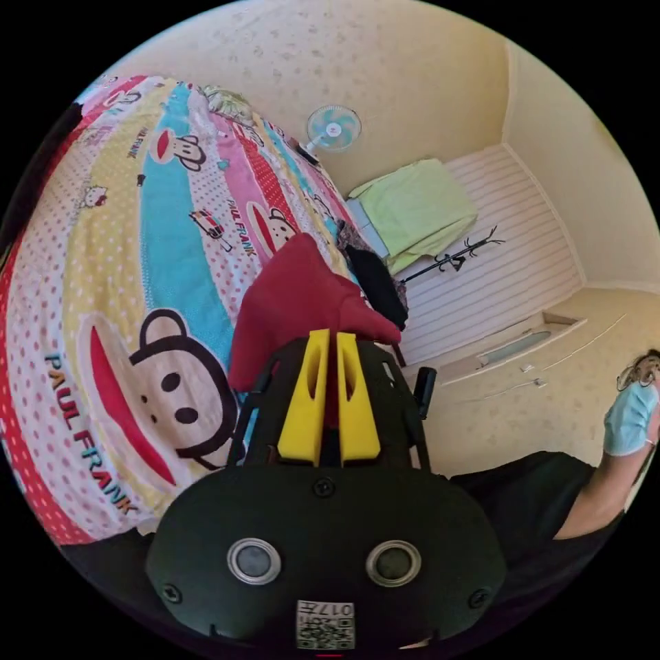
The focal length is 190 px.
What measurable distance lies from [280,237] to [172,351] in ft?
1.22

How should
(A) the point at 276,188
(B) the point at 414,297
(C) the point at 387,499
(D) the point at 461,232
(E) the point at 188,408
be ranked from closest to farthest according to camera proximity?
(C) the point at 387,499, (E) the point at 188,408, (A) the point at 276,188, (D) the point at 461,232, (B) the point at 414,297

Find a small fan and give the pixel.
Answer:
[333,129]

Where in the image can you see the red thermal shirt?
(296,302)

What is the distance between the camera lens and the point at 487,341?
6.643ft

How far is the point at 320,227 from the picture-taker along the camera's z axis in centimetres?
66.3

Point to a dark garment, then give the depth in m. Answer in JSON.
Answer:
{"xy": [376, 287], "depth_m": 0.760}

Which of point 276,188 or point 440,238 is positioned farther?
point 440,238

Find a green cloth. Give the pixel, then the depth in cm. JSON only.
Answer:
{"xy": [416, 210], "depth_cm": 171.0}

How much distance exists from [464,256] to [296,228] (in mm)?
2198

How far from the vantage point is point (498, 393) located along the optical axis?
3.202 feet

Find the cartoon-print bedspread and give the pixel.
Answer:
(117, 274)

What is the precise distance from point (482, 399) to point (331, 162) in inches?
92.28

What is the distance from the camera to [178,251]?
212mm

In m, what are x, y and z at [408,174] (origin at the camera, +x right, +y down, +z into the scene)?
(0.865, -1.835, 1.640)

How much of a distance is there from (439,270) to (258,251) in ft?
7.57

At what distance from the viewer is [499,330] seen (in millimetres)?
1918

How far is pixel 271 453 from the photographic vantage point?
6.1 cm

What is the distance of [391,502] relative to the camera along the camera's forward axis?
4.1cm

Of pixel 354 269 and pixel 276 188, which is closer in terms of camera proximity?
pixel 276 188

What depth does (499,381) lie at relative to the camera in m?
1.08

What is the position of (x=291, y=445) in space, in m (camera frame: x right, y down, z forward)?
(-0.015, 0.039, 0.063)
